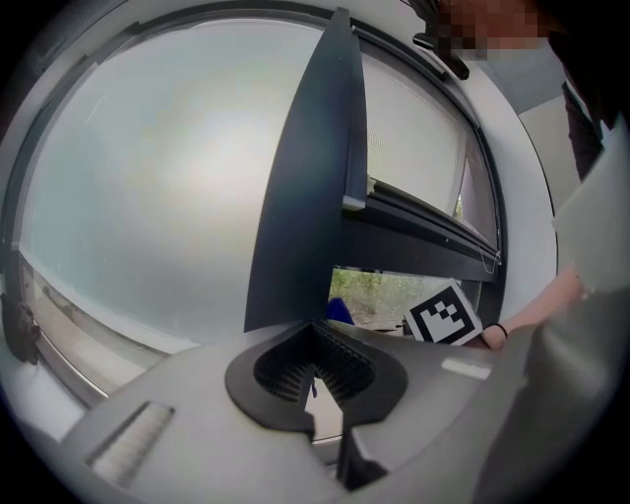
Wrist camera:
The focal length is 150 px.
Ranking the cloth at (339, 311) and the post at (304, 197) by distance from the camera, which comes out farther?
The cloth, it's more distant.
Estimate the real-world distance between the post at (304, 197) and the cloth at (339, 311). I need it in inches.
About 7 in, straight-line.
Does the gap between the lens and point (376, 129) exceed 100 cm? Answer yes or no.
No
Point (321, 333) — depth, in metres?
About 0.09 m from the camera.
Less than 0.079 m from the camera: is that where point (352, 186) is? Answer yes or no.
No
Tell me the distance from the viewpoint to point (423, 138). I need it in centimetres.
I'd estimate 50 cm.
